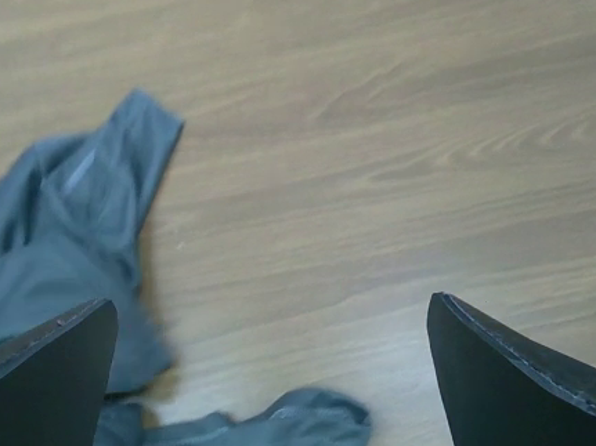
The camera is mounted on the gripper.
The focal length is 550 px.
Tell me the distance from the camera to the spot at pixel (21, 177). 38.4 centimetres
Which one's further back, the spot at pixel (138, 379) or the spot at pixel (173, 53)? The spot at pixel (173, 53)
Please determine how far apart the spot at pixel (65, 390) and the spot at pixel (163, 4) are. 41.9 centimetres
